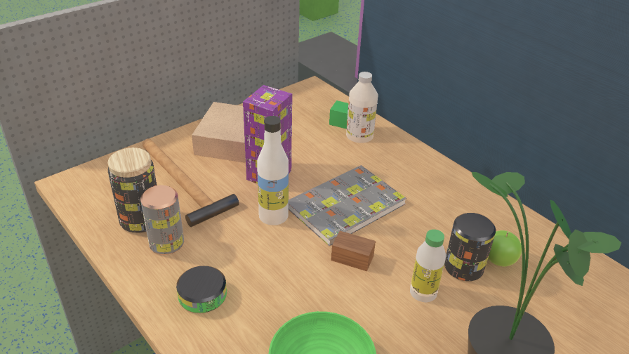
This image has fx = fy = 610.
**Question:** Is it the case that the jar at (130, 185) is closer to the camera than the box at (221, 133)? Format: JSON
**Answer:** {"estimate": true}

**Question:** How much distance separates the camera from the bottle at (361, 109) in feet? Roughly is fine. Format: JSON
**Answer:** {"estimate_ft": 5}

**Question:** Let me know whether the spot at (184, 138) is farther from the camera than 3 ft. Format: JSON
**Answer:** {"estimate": true}

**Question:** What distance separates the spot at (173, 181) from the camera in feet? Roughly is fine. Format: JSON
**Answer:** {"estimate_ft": 4}

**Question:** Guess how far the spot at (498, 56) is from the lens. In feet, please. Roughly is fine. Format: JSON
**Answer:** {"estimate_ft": 5}

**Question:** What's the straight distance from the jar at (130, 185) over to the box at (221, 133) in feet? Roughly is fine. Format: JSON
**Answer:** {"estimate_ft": 1}

